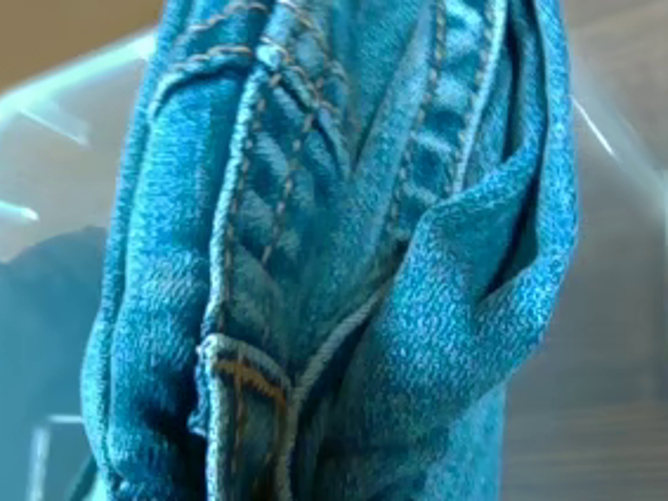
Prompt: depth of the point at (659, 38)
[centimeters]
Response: 27.2

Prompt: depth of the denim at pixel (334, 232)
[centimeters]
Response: 8.6

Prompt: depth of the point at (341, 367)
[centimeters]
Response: 8.3

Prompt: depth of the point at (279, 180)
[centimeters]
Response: 8.2

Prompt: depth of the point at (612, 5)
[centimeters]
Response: 28.5

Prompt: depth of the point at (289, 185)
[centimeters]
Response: 8.2

